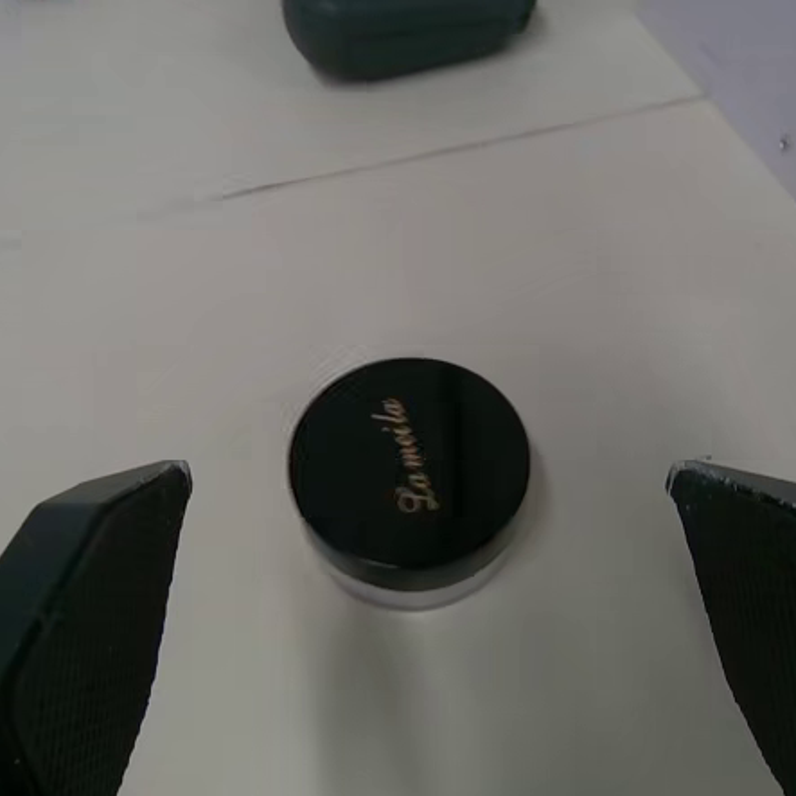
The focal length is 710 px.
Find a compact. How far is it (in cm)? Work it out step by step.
Pixel: (408, 450)
Endpoints: (409, 360), (409, 608)
Size in the image = 608 − 360 = 248 px
Real size ≈ 5.8 cm
Depth = focal length × real size ÷ size in the image = 710 × 5.8 ÷ 248 = 16.6 cm
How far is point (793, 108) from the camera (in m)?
0.219
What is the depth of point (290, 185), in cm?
25.9
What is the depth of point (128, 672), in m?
0.075
